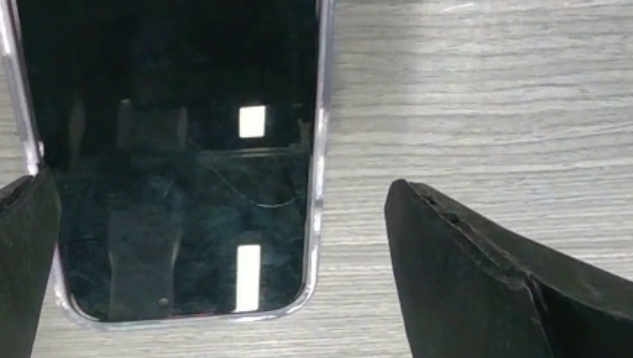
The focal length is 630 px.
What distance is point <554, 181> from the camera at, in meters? 0.198 meters
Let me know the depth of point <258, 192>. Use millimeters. 168 millimeters
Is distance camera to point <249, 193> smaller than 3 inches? nope
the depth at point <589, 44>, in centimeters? 17.2 centimeters
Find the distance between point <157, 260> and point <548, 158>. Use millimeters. 116 millimeters
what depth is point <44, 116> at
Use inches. 5.6 inches
